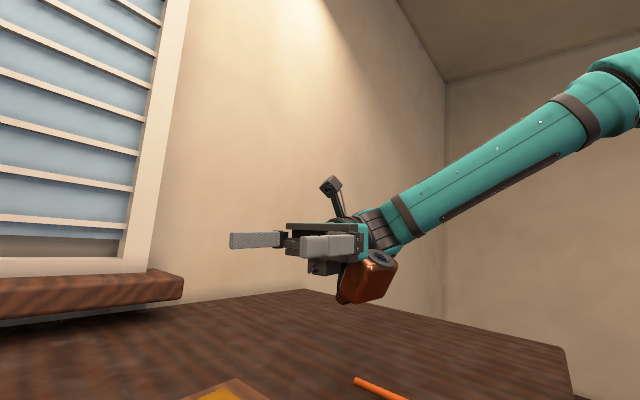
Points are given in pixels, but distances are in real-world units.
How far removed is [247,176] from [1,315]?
62.5 centimetres

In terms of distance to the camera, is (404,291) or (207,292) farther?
(404,291)

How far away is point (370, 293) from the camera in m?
0.367

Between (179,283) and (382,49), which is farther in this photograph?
(382,49)

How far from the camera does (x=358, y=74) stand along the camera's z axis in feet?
5.019

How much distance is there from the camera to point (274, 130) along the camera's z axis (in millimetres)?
1034

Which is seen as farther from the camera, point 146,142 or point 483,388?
point 146,142

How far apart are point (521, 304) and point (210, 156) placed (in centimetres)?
260.9

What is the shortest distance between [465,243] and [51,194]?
2.792 m

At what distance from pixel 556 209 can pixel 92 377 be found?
2.856 meters

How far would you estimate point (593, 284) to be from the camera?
200.6 cm

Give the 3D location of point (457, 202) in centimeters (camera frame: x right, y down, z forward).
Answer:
(19.6, 0.4, 39.4)

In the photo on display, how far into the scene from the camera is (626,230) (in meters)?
1.946

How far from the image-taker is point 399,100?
196.6cm

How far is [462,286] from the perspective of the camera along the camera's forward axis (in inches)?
99.45

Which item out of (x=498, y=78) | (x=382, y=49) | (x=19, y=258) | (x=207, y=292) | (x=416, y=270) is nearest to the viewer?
(x=19, y=258)

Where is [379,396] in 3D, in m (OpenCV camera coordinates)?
(0.076, 0.251, 0.354)

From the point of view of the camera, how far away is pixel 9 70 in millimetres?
485

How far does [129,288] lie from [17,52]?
47.6 centimetres

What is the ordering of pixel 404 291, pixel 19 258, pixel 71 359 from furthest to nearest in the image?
pixel 404 291 → pixel 19 258 → pixel 71 359

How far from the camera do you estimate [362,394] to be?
35.7cm

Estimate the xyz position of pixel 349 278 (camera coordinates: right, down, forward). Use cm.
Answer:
(3.9, 10.4, 36.5)

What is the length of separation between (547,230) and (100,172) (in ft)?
9.267
